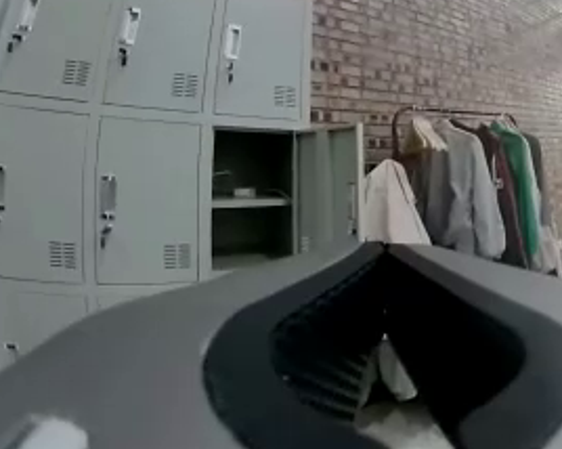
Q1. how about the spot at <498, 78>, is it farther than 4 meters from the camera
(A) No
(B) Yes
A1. (A)

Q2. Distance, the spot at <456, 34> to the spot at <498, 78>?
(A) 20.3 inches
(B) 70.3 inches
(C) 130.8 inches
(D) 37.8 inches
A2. (A)

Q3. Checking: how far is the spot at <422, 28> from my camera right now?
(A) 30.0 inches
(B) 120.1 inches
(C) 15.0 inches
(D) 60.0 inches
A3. (D)

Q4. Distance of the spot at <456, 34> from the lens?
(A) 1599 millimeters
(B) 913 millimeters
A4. (A)

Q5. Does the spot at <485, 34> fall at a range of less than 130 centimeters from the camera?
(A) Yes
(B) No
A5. (B)

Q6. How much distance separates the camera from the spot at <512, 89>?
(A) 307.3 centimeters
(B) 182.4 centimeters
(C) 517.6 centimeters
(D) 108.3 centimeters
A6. (B)

